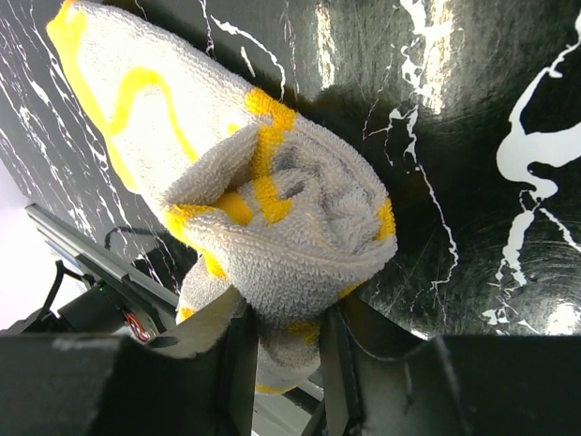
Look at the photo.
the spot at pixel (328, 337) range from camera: 9 cm
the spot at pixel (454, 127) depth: 10 cm
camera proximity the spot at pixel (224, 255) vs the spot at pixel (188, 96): the spot at pixel (224, 255)
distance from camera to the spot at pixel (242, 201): 12 cm
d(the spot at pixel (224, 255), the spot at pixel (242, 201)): 2 cm
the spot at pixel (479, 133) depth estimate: 10 cm
